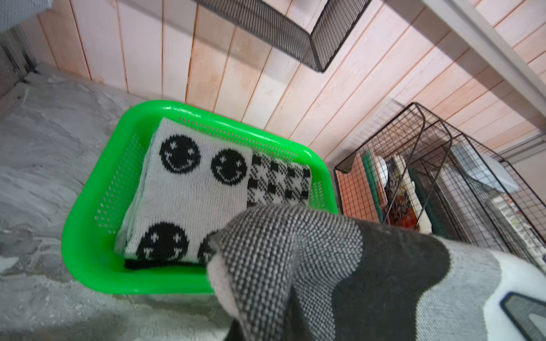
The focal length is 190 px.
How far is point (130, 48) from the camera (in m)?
0.36
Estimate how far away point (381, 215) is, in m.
0.40
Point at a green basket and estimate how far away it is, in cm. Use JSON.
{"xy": [93, 263], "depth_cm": 18.7}
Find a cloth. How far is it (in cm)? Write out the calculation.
Location: (202, 175)
Edge pixels: (198, 263), (237, 145)
Size in the image = sqrt((237 - 198)^2 + (263 - 145)^2) = 124 px
Actual size: about 18.9 cm
Depth = focal length * actual size / size in the image = 190 * 18.9 / 124 = 29.0 cm
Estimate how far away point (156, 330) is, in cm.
25.0
